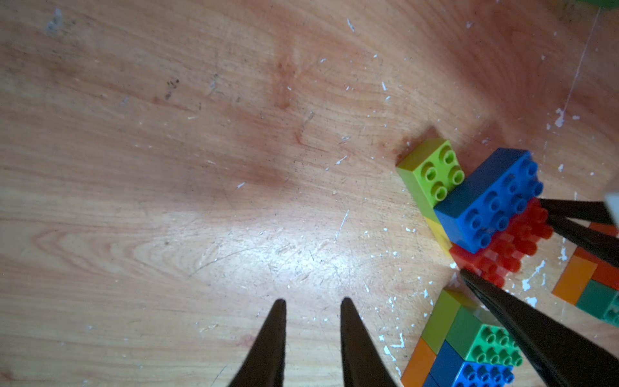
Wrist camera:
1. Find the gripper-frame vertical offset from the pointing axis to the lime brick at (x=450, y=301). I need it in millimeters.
down 81 mm
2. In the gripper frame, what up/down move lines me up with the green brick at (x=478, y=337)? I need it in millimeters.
down 82 mm
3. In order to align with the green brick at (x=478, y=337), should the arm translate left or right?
right
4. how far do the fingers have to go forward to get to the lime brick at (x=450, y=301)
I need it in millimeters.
65 mm
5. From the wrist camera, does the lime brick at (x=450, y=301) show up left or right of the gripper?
right
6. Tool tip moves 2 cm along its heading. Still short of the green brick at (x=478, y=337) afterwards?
yes
